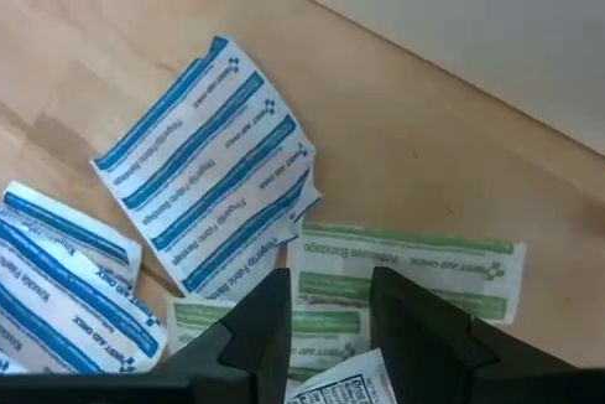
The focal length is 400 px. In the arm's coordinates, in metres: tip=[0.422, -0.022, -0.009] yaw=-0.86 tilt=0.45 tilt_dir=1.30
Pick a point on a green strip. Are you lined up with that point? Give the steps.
Green strip: at (343, 286)
Going straight down, the gripper lands at: (342, 288)
Offset right in the image ≈ 0.000 m
Offset up in the image ≈ 0.000 m
Image right, in the arm's axes = (cos(yaw), sin(yaw)) = (cos(-0.86), sin(-0.86)) = (0.652, -0.758)
Image up, in the arm's axes = (-sin(yaw), cos(yaw)) = (0.758, 0.652)
Move = offset right × image right + offset up × image up = 0.000 × (0.652, -0.758) + 0.000 × (0.758, 0.652) = (0.000, 0.000) m
Goal = tip + move = (0.422, -0.022) + (0.000, 0.000) = (0.422, -0.022) m
Length of the move = √(0.000² + 0.000²) = 0.000 m
Lined up (within 0.02 m)? 0.000 < 0.02, so yes
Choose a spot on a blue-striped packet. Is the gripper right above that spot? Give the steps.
Blue-striped packet: at (204, 174)
Going straight down, the gripper lands at: (342, 288)
Offset right in the image ≈ -0.041 m
Offset up in the image ≈ 0.033 m
Image right, in the arm's axes = (cos(yaw), sin(yaw)) = (cos(-0.86), sin(-0.86)) = (0.652, -0.758)
Image up, in the arm's axes = (-sin(yaw), cos(yaw)) = (0.758, 0.652)
Move = offset right × image right + offset up × image up = -0.041 × (0.652, -0.758) + 0.033 × (0.758, 0.652) = (-0.002, 0.053) m
Goal = tip + move = (0.422, -0.022) + (-0.002, 0.053) = (0.420, 0.031) m
Length of the move = √((-0.002)² + 0.053²) = 0.053 m
Lined up (within 0.02 m)? 0.053 ≥ 0.02, so no
